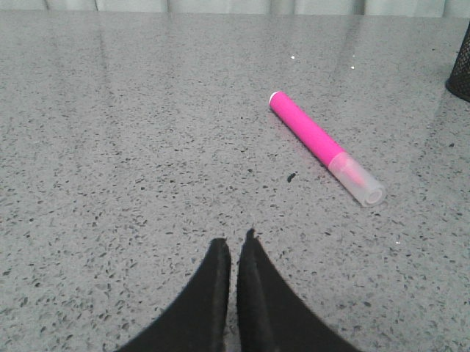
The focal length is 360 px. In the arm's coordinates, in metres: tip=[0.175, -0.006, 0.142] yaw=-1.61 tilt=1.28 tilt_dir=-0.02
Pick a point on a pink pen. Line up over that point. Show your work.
Pink pen: at (323, 145)
Spot straight below the gripper: (236, 333)
Gap right in the picture ≈ 0.057 m
Gap up in the picture ≈ 0.121 m
Picture right, in the arm's axes = (cos(yaw), sin(yaw)) = (cos(-1.61), sin(-1.61)) = (-0.039, -0.999)
Picture up, in the arm's axes = (-sin(yaw), cos(yaw)) = (0.999, -0.039)
Move = gap right × picture right + gap up × picture up = 0.057 × (-0.039, -0.999) + 0.121 × (0.999, -0.039) = (0.119, -0.062) m
Target = tip + move = (0.175, -0.006) + (0.119, -0.062) = (0.294, -0.068) m
Length of the move = √(0.119² + (-0.062)²) = 0.134 m
Lined up before the move (within 0.02 m)? 0.134 ≥ 0.02, so no
